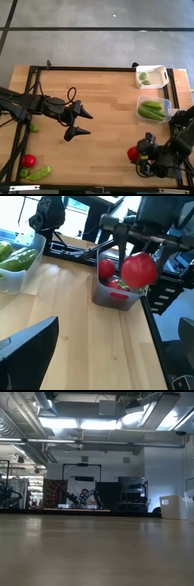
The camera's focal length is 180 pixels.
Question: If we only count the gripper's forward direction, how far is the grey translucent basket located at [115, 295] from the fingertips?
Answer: 35.4 cm

